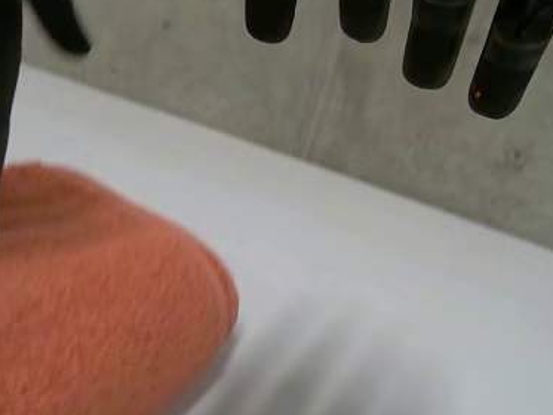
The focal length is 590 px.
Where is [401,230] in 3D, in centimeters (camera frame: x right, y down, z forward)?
(10.8, 2.1, 51.7)

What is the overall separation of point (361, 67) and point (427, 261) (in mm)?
253

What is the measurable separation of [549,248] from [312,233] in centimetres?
28.2

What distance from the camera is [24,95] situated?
64.0 cm

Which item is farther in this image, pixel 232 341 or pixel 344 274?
pixel 344 274

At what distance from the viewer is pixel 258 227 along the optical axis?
43.3 cm

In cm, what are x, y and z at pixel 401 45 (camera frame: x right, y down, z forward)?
(12.4, -16.2, 60.5)

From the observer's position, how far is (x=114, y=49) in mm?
742

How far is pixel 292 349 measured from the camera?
0.293 m

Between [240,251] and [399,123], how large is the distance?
0.304 meters

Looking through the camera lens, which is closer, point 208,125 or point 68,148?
point 68,148

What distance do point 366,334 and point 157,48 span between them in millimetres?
511

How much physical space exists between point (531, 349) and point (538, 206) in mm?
263

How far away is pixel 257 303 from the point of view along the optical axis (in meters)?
0.327

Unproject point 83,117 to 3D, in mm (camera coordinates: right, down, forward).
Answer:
(-201, -93, 606)

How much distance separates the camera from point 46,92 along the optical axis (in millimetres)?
674

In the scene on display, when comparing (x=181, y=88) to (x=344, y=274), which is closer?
(x=344, y=274)

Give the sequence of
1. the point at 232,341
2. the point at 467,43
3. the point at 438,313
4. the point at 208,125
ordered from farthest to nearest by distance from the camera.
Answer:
the point at 208,125
the point at 467,43
the point at 438,313
the point at 232,341

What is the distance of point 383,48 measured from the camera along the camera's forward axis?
24.07 inches

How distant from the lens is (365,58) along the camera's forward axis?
24.49 inches

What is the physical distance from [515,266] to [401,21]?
26.4 centimetres

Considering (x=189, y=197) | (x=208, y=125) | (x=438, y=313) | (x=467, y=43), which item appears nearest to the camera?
(x=438, y=313)

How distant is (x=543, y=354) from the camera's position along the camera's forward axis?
1.171 feet
